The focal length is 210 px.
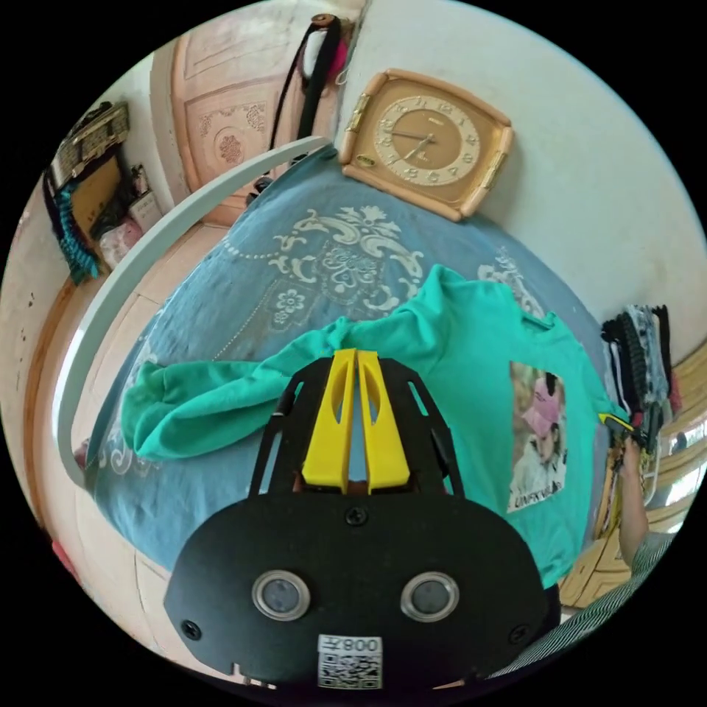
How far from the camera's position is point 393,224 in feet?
1.395

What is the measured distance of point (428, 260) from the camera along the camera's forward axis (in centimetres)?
40.6

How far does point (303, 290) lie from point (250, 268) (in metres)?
0.109

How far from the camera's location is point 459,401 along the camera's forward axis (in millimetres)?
298

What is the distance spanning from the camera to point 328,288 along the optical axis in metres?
0.330

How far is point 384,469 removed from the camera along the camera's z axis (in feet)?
0.211

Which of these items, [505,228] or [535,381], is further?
[505,228]

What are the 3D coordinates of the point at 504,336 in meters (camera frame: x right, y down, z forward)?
(0.315, -0.050, 0.371)

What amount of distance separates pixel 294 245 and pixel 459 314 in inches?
13.29

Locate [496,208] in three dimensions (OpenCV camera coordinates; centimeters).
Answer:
(50.3, -54.7, 51.8)

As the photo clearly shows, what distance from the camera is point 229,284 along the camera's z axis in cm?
29.6

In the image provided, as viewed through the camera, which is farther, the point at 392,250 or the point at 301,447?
the point at 392,250

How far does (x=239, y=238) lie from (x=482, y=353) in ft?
1.691

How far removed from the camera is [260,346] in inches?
10.91

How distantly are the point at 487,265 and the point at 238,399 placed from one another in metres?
0.621

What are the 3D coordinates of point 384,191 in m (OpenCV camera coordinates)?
(0.080, -0.481, 0.470)

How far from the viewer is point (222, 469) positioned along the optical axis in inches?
8.44

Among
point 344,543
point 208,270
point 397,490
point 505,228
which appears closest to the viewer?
point 344,543

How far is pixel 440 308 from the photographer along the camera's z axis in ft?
0.973

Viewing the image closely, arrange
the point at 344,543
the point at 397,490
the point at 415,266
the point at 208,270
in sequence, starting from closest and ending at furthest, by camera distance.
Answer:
the point at 344,543
the point at 397,490
the point at 208,270
the point at 415,266

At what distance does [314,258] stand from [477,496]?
0.484 m

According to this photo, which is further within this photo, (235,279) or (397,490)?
(235,279)

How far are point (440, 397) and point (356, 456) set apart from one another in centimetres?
14.8
